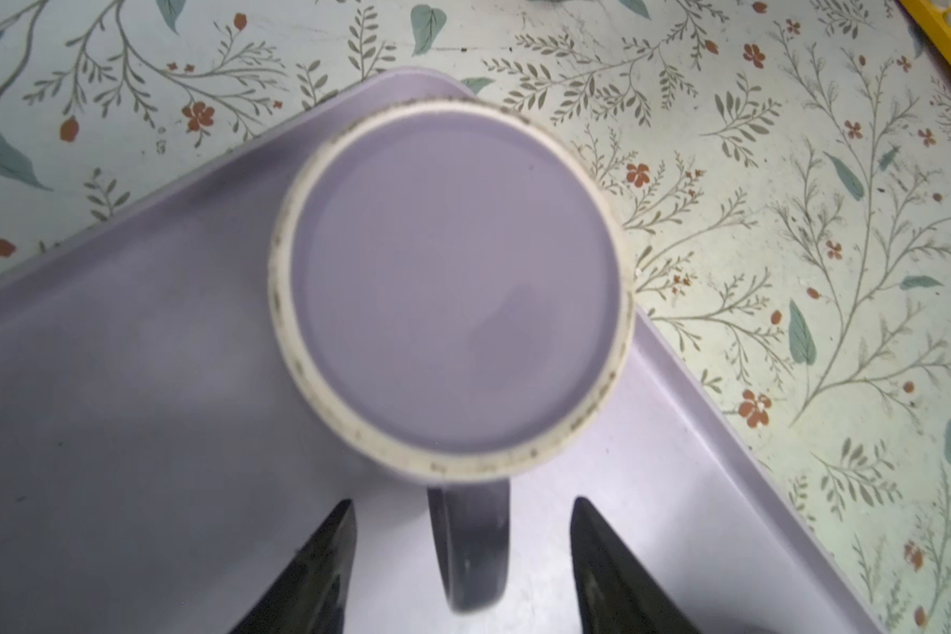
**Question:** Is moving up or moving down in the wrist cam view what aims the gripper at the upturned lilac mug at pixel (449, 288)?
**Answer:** up

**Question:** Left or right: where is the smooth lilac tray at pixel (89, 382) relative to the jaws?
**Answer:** left

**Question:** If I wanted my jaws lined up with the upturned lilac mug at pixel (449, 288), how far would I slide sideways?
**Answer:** left by 0.2cm

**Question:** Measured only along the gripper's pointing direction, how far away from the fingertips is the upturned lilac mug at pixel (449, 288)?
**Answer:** 0.6cm

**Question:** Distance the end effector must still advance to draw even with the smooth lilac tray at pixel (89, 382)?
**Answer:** 4.5cm

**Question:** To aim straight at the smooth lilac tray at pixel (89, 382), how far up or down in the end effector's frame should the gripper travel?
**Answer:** up by 0.9cm

